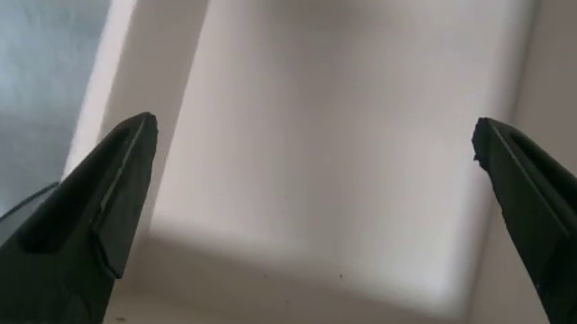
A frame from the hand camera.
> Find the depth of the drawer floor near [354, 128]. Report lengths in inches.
~15.7 in
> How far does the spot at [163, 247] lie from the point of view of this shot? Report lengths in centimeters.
~42.2 cm
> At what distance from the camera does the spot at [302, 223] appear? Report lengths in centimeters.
~40.6 cm
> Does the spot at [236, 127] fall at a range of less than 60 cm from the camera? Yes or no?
yes
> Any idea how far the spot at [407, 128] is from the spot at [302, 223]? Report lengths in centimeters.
~13.3 cm
